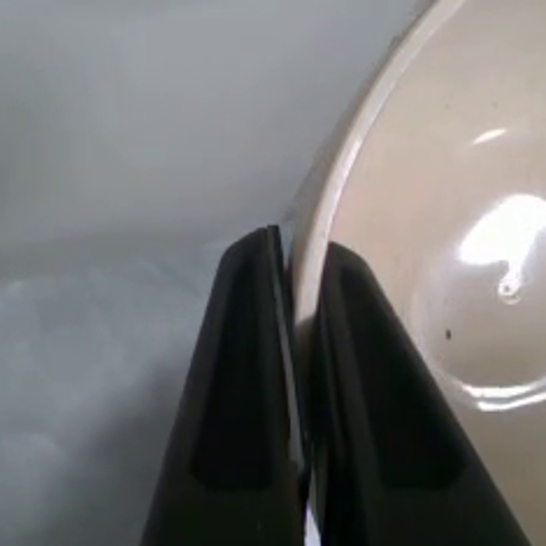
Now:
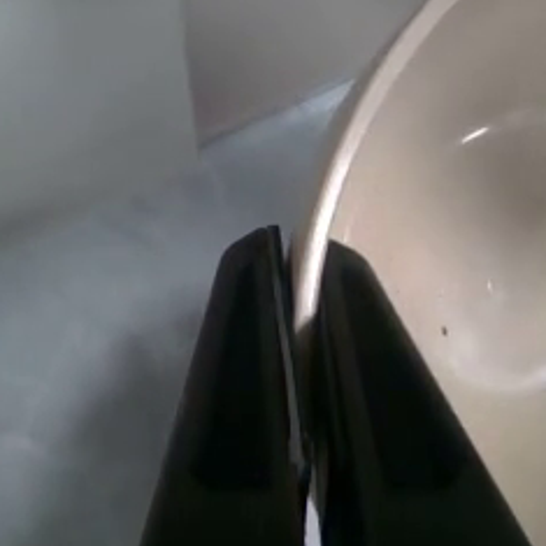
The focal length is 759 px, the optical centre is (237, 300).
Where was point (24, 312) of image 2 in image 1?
[73, 326]
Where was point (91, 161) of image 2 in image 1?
[198, 201]
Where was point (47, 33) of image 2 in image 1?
[266, 85]
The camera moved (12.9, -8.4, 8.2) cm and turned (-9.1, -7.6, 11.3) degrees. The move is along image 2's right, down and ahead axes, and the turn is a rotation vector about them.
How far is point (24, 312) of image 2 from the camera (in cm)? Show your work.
Match in image 1: (73, 326)
Lens distortion: small
Corrected for the turn = (73, 326) rotated by (9.1, 7.6, -11.3) degrees = (171, 228)
Shift in x = 171 - 24 = 147 px
Pixels from centre = 171 - 237 = -66 px
Depth = (focal length * move right - pixels from centre * move ahead) / shift = (759 * 12.9 - (-66) * 8.2) / 147 = (9791.1 - (-541.2)) / 147 = 10332.3 / 147 = 70.3 cm
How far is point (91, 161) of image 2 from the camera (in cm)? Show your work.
Match in image 1: (198, 201)
Lens distortion: small
Corrected for the turn = (198, 201) rotated by (9.1, 7.6, -11.3) degrees = (267, 75)
Shift in x = 267 - 91 = 176 px
Pixels from centre = 267 - 237 = 30 px
Depth = (focal length * move right - pixels from centre * move ahead) / shift = (759 * 12.9 - 30 * 8.2) / 176 = (9791.1 - 246) / 176 = 9545.1 / 176 = 54.2 cm
